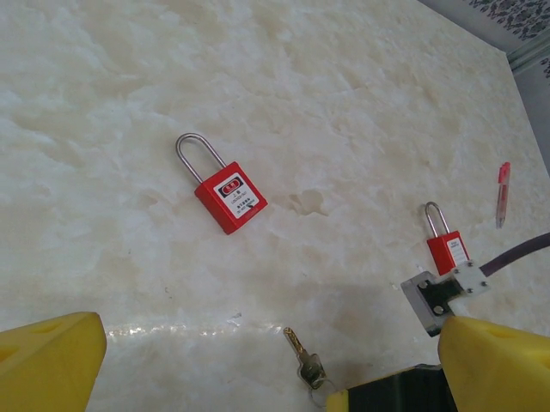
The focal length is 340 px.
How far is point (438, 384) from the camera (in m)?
0.191
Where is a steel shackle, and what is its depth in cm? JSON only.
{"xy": [186, 136], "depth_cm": 27.3}
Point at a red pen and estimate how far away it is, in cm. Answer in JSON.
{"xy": [504, 169], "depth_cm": 55.3}
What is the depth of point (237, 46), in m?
0.346
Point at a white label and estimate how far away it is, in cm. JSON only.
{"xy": [235, 193], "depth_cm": 26.8}
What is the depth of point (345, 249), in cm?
33.1
